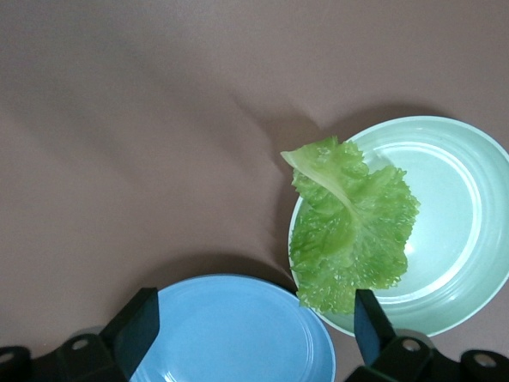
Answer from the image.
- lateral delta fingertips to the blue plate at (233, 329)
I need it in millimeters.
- 28 mm to the left, approximately.
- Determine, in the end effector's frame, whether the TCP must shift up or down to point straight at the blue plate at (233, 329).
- Go down.
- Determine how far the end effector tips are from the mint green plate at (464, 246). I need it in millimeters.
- I estimate 219 mm.
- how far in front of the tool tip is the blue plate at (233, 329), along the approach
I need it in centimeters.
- 12.0 cm ahead.
